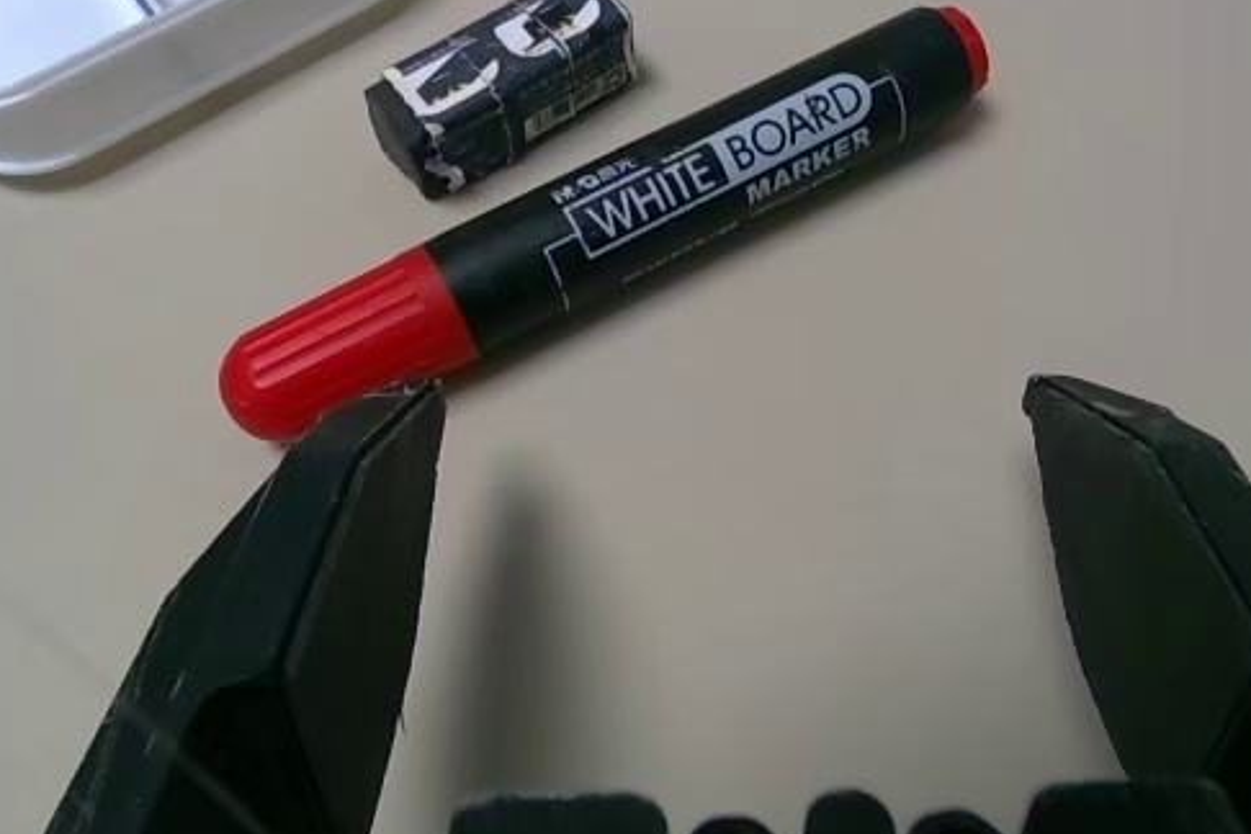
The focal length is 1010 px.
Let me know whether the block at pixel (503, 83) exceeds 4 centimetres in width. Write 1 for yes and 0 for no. 0
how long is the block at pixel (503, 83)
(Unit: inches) 1.7
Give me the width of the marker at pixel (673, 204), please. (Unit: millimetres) 18
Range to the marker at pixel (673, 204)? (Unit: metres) 0.143
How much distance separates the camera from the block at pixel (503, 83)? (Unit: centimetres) 15.4
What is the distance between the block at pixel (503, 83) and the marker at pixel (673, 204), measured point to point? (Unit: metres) 0.035
